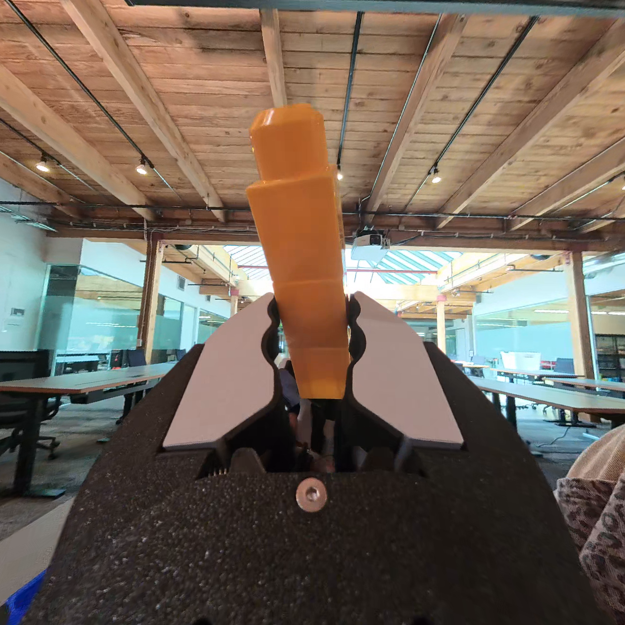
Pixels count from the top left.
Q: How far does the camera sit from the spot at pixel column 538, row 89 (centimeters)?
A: about 234 centimetres
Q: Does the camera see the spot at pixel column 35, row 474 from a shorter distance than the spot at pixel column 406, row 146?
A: yes
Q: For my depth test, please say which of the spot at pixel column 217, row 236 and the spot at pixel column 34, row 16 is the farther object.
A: the spot at pixel column 217, row 236
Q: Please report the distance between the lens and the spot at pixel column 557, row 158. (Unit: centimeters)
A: about 310 centimetres
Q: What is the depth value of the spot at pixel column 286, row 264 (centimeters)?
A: about 10 centimetres
